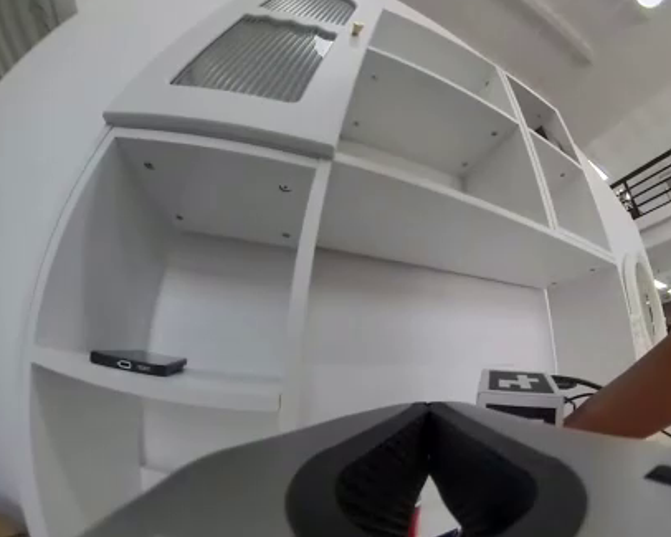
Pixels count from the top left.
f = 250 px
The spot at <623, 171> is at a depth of 107.9 inches.
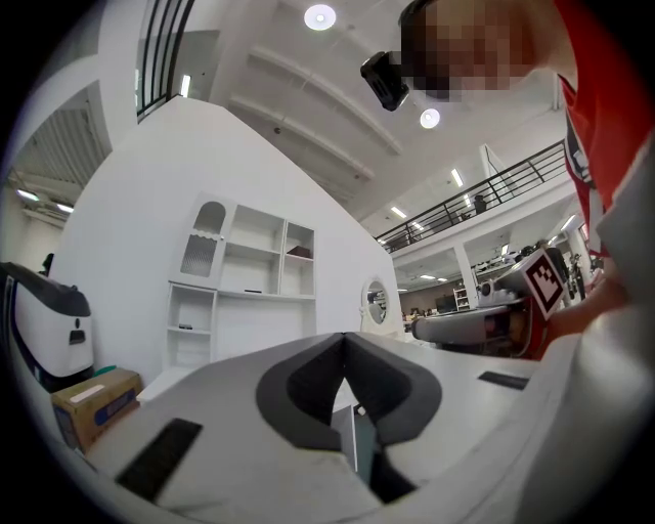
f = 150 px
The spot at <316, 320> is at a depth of 43.9 inches.
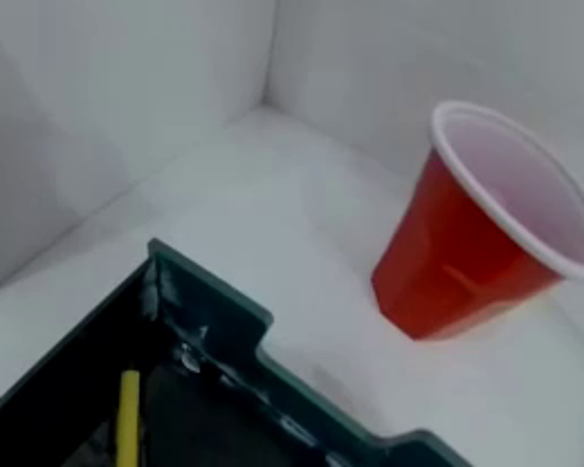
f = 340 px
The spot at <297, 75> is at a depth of 9.2 inches.
